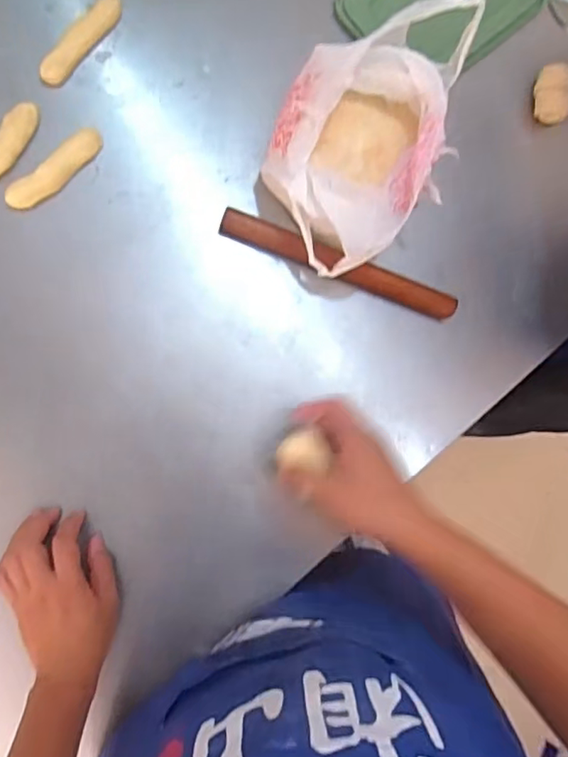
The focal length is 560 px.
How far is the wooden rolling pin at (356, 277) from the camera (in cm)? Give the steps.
Endpoints: (221, 219), (455, 312)
Real span ≈ 28.0 cm
Span in pixels = √((455 − 221)² + (312 − 219)²) = 252 px
Depth = focal length × real span / span in pixels = 560 × 28.0 / 252 = 62.2 cm
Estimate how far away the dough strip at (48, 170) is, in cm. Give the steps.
Endpoints: (9, 207), (101, 135)
Real span ≈ 12.6 cm
Span in pixels = √((101 − 9)² + (207 − 135)²) = 117 px
Depth = focal length × real span / span in pixels = 560 × 12.6 / 117 = 60.3 cm
